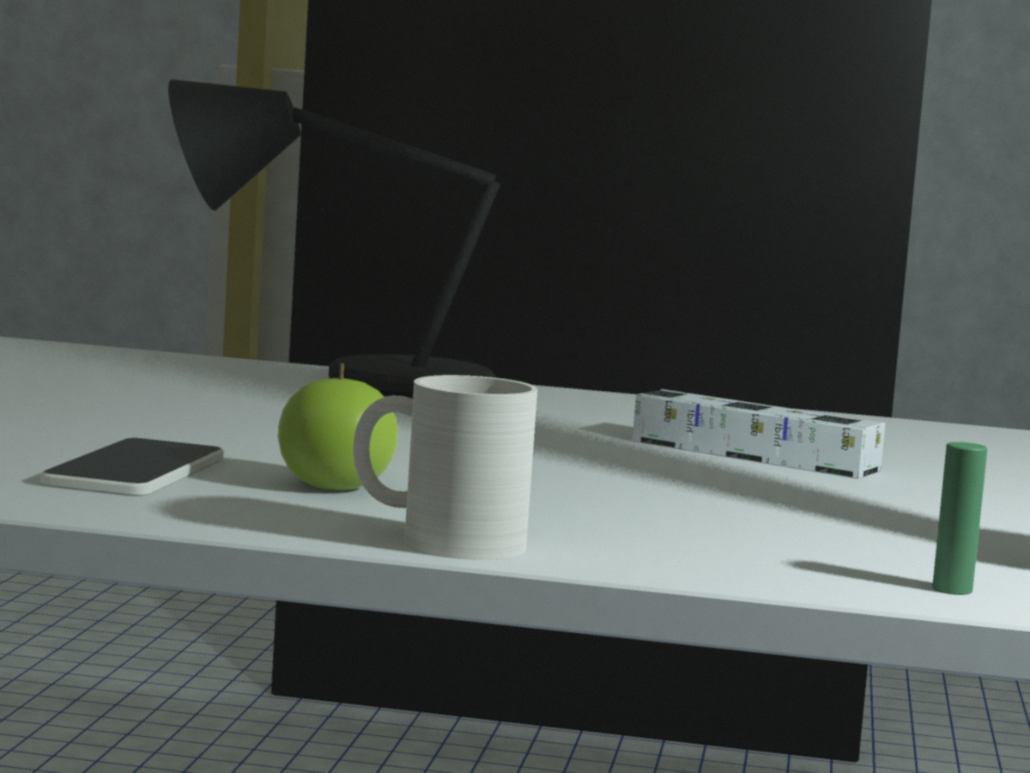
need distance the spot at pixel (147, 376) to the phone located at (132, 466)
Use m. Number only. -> 0.44
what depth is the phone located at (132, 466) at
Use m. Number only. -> 1.33
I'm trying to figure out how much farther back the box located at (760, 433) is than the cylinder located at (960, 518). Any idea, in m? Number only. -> 0.39
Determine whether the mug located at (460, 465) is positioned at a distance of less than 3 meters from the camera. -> Yes.
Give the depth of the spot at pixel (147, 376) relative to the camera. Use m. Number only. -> 1.77
